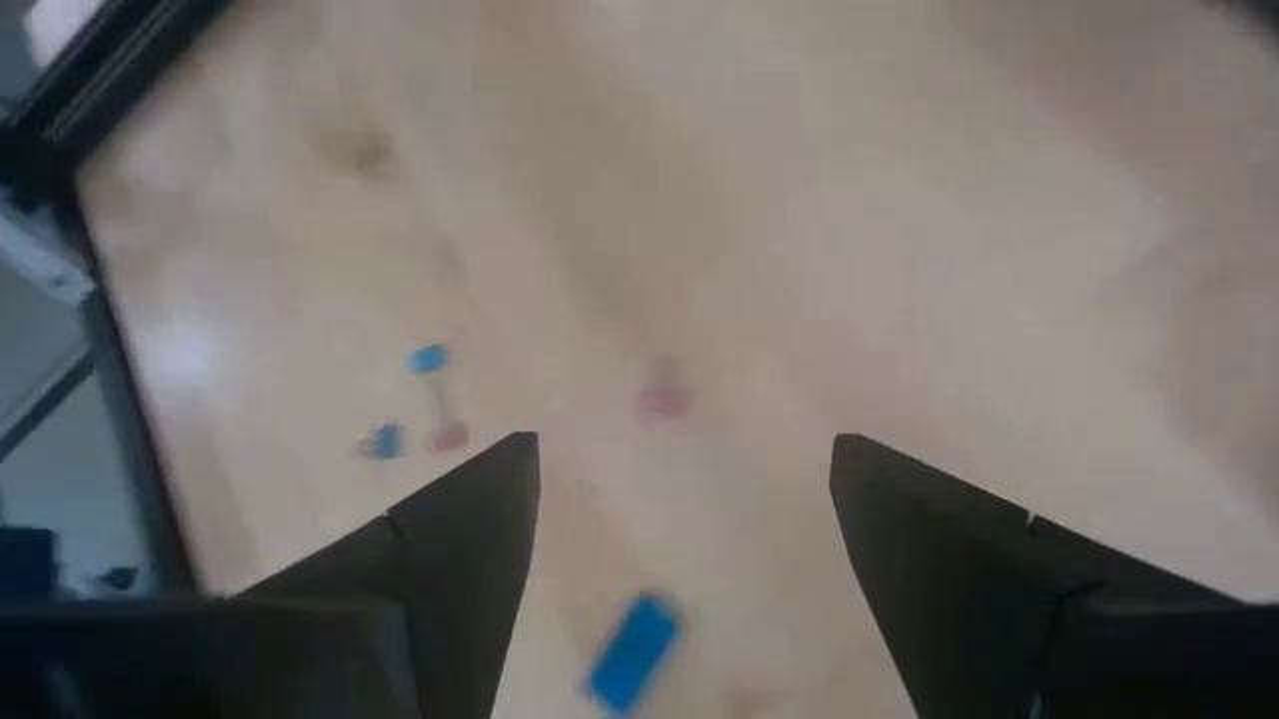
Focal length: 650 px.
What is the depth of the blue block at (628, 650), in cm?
26.0
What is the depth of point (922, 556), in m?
0.079
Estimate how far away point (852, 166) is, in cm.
26.6
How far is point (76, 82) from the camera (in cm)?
47.3
